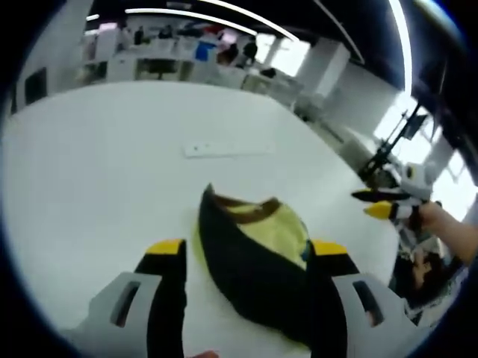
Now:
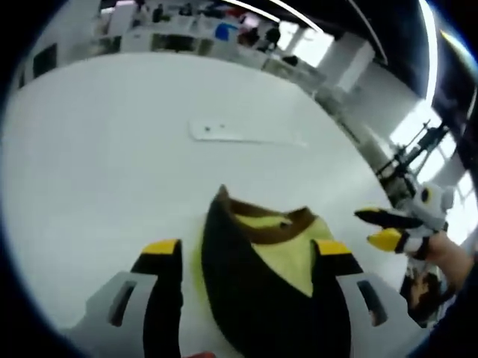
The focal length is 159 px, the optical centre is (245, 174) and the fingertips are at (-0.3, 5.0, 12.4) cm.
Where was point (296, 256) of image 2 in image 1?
[269, 232]
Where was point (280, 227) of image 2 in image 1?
[254, 212]
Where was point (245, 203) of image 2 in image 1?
[226, 198]
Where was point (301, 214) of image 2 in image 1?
[270, 201]
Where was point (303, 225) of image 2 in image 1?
[271, 209]
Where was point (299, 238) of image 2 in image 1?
[269, 218]
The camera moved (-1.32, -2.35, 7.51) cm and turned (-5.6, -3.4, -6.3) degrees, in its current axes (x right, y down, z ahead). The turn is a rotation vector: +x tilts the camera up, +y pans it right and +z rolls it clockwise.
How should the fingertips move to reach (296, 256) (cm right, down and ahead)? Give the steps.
In image 1: (269, 232)
Lens distortion: too large to triangulate
Depth by eye: about 16.5 cm
Right of the camera: about 6.2 cm
Down from the camera: about 9.9 cm
Offset = (right, down, depth) - fingertips = (6.2, 9.9, 16.5) - (-0.3, 5.0, 12.4) = (6.5, 4.9, 4.1) cm
Between the fingers? no
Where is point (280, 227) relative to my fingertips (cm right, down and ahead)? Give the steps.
In image 1: (254, 212)
Lens distortion: small
With the camera's turn undone = (254, 212) rotated by (5.6, 3.4, 6.3) degrees = (260, 197)
Shift in y = 197 - 227 = -30 px
Pixels from centre = 197 - 174 = 23 px
Depth = (focal length * move down - pixels from centre * move ahead) / shift = (159 * (-2.35) - 23 * 7.51) / (-30) = (-373.65 - 172.73) / (-30) = -546.38 / (-30) = 18.2 cm
Right of the camera: about 4.2 cm
Down from the camera: about 6.4 cm
Offset = (right, down, depth) - fingertips = (4.2, 6.4, 18.2) - (-0.3, 5.0, 12.4) = (4.5, 1.4, 5.8) cm
Between the fingers? no
